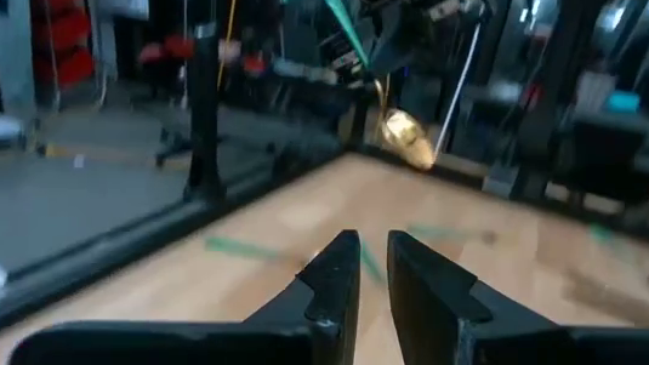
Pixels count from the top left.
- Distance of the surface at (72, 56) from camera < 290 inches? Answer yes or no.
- yes
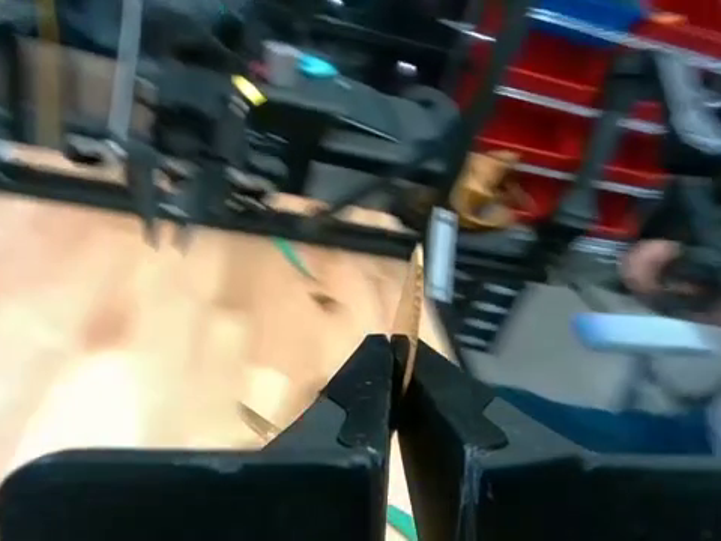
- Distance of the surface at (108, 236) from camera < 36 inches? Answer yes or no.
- yes
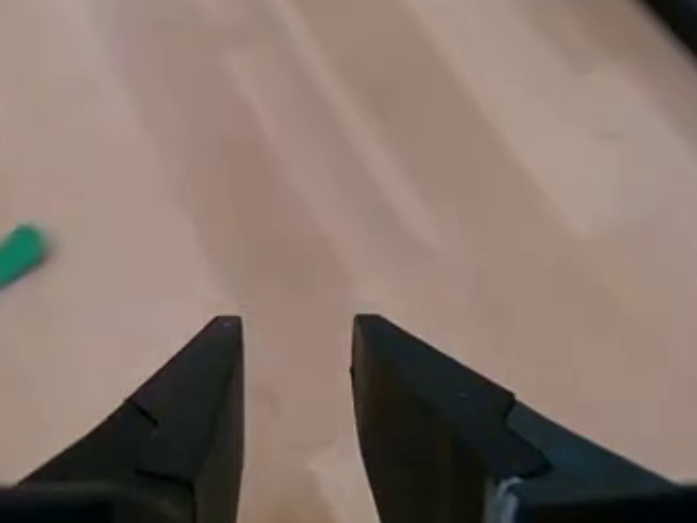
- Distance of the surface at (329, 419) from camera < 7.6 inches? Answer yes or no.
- no
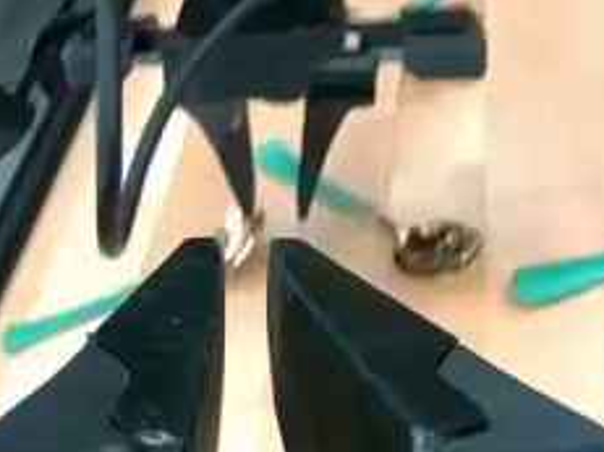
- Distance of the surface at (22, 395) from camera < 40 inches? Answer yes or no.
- yes
